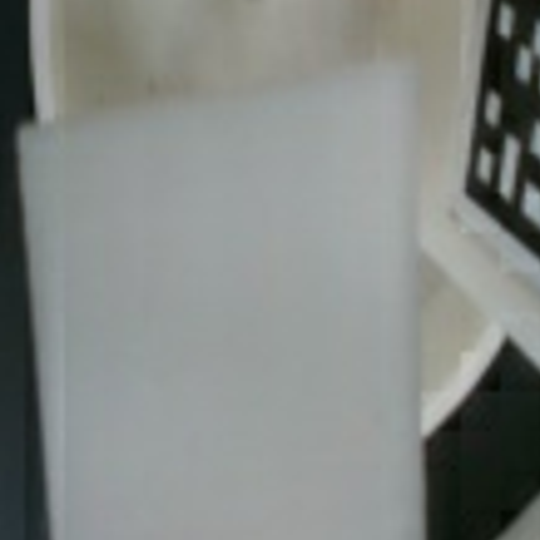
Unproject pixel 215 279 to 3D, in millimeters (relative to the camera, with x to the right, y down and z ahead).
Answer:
(-5, 0, 68)

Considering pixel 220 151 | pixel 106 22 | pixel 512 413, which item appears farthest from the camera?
pixel 512 413

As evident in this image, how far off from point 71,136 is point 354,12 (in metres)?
0.101

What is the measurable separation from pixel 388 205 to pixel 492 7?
0.055m

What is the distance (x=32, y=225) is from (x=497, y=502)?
156 millimetres

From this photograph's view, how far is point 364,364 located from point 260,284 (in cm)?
1.0

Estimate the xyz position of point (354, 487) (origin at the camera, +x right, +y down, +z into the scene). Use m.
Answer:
(0.008, 0.011, 0.073)

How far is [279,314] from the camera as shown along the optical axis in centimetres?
6.9

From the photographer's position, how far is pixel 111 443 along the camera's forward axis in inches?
2.75

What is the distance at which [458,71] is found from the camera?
12.3cm

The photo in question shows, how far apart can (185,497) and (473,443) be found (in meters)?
0.135

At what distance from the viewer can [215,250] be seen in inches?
2.67

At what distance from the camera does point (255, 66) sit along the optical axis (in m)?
0.158

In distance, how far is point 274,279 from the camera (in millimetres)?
69

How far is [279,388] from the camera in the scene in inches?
2.78

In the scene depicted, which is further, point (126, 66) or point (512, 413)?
point (512, 413)

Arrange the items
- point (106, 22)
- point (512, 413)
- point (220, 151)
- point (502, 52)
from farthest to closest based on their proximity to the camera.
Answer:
point (512, 413) → point (106, 22) → point (502, 52) → point (220, 151)

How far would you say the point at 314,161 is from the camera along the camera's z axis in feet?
0.221

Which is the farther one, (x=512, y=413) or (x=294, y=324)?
(x=512, y=413)

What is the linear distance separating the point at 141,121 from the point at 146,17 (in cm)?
8.9

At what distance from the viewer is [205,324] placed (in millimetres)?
69

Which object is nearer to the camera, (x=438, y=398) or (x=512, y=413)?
(x=438, y=398)

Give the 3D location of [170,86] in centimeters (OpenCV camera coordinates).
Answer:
(-2.0, -2.1, 15.5)
